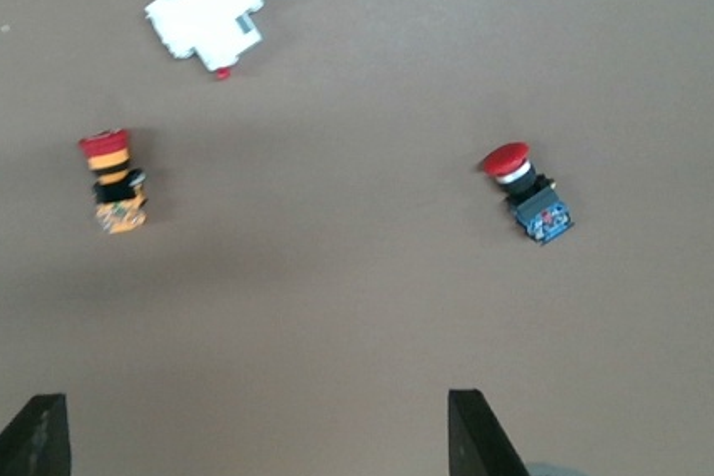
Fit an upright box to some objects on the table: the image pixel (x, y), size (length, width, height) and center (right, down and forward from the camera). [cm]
small bottle with red cap: [532, 197]; [8.1, 3.8, 2.9]; [13.5, -3.7, 52.7] cm

